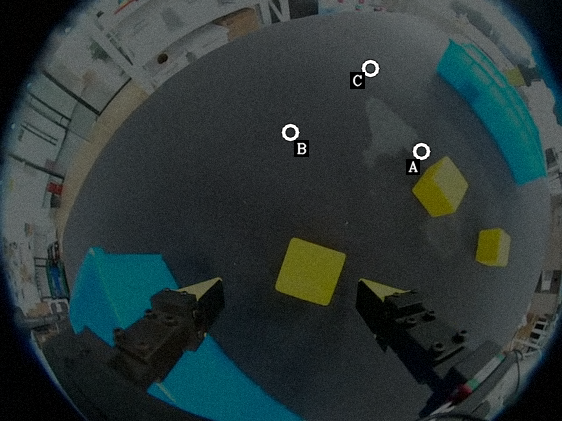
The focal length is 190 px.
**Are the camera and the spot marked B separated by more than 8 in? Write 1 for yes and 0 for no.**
0

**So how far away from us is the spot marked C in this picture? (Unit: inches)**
5.7

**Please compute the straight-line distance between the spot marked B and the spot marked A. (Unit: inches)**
4.6

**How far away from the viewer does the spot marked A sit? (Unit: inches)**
5.0

